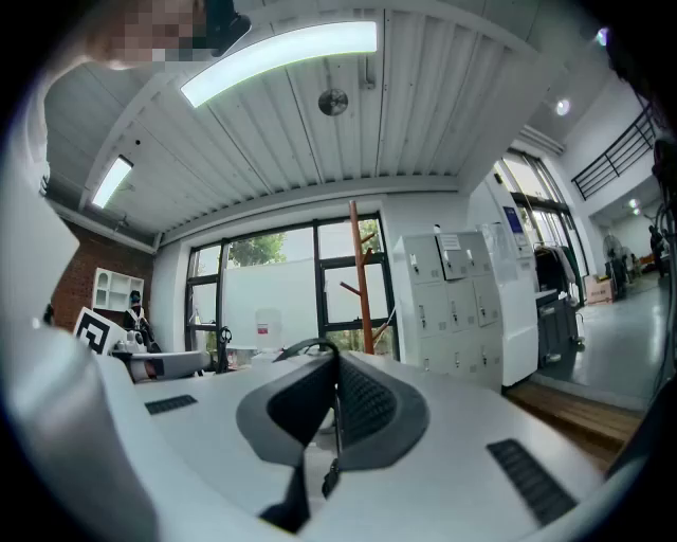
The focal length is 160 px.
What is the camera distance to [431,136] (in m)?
1.335

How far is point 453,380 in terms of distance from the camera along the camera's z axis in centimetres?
6.5

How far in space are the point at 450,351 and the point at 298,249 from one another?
86.76 inches

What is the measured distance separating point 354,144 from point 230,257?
8.347ft

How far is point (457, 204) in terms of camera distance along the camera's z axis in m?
1.931

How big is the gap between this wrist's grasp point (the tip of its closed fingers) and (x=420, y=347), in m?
1.366

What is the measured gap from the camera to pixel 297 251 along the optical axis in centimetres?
230.0

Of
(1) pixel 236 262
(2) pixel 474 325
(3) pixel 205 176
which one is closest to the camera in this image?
(2) pixel 474 325

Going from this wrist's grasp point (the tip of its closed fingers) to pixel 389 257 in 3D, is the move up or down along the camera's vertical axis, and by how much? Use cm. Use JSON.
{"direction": "up", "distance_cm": 23.1}

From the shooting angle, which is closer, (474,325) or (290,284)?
(474,325)

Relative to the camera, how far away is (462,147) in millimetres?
1417

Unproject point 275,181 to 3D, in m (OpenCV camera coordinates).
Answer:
(-0.870, -1.205, 1.877)

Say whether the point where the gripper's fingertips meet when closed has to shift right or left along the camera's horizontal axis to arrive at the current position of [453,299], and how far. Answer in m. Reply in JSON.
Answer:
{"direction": "right", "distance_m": 0.985}

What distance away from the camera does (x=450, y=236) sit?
132.7 cm

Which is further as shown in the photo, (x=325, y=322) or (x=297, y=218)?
(x=297, y=218)

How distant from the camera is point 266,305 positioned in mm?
2140

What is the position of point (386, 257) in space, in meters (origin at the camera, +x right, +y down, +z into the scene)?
(0.609, -0.187, 2.067)

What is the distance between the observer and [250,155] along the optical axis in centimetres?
140.8

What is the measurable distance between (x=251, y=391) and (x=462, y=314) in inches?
63.10

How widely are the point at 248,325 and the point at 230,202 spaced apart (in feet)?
6.251

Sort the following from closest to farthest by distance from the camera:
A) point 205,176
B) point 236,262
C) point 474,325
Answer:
point 474,325, point 205,176, point 236,262

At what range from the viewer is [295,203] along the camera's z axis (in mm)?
2068

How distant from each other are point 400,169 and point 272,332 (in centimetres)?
252.9

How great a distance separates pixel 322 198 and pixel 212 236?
205.8 centimetres

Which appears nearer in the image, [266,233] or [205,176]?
[205,176]

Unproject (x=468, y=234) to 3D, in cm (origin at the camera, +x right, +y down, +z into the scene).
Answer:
(126.7, -37.2, 132.2)

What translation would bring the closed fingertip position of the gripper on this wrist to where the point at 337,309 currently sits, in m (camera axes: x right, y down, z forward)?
(-0.030, 0.439, 1.931)
